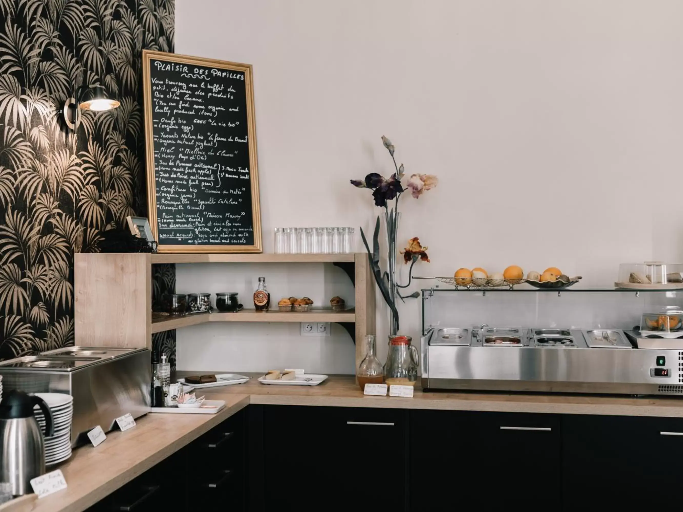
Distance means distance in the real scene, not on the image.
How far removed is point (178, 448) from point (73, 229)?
0.96 m

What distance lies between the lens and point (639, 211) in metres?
2.92

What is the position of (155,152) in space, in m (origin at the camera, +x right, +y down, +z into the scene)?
(-0.85, -0.47, 2.99)

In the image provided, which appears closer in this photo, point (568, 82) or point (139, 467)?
point (139, 467)

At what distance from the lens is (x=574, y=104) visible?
2.98 m

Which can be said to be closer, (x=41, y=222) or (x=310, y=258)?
(x=41, y=222)

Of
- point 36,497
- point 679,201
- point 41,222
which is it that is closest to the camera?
point 36,497

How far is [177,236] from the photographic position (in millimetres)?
3025

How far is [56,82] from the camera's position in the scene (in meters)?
2.38

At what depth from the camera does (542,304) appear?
2967 mm

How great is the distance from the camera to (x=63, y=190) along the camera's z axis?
2.43 metres

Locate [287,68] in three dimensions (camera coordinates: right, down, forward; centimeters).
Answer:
(-27, -94, 326)

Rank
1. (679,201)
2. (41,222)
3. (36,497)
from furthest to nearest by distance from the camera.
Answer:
(679,201)
(41,222)
(36,497)

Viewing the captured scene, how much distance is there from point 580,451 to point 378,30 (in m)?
2.12

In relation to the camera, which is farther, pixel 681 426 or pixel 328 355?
pixel 328 355

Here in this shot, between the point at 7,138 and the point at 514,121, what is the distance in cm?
212

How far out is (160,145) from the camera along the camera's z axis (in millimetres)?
3007

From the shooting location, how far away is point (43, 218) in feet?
7.58

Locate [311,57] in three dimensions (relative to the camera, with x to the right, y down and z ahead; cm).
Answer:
(-15, -99, 324)

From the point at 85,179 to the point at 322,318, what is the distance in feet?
3.69

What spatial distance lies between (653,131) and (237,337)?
7.23 ft

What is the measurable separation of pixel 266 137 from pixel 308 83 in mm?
341

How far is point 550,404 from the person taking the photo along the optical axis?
96.5 inches
